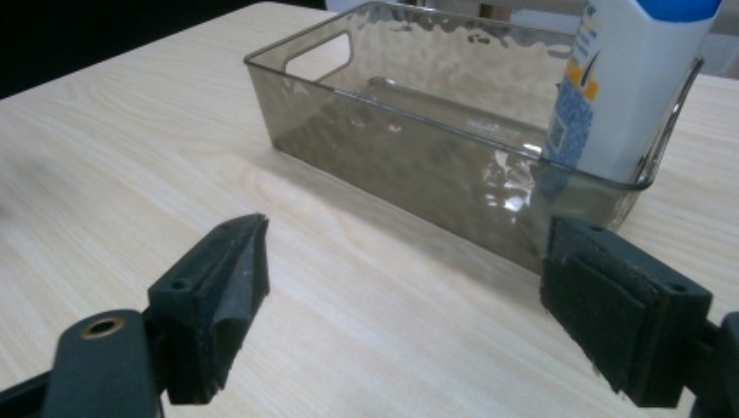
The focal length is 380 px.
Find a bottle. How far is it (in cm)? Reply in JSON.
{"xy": [640, 37], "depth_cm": 12.8}
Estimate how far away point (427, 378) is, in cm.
17.9
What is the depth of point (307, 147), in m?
0.285
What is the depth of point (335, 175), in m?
0.285
